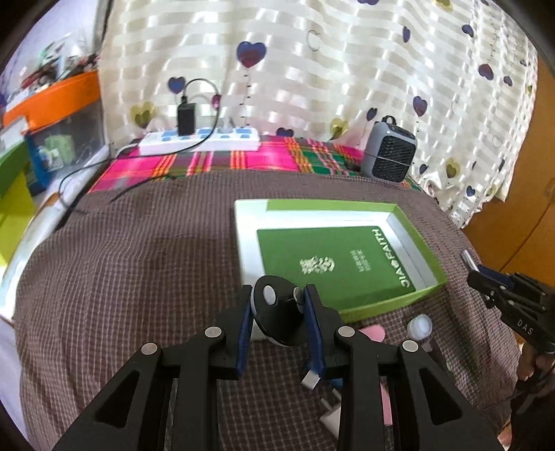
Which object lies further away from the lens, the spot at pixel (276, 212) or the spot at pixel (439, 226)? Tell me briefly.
The spot at pixel (439, 226) sits farther back.

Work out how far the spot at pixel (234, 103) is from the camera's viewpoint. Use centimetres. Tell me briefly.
It's roughly 41.6 cm from the lens.

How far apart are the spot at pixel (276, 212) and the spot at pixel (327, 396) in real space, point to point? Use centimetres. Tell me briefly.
Estimated: 20.7 cm.

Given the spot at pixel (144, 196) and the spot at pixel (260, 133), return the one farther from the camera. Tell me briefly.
The spot at pixel (260, 133), it's more distant.

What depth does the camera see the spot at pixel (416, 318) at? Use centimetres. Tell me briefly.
The camera is 18.3 cm from the spot at pixel (416, 318).

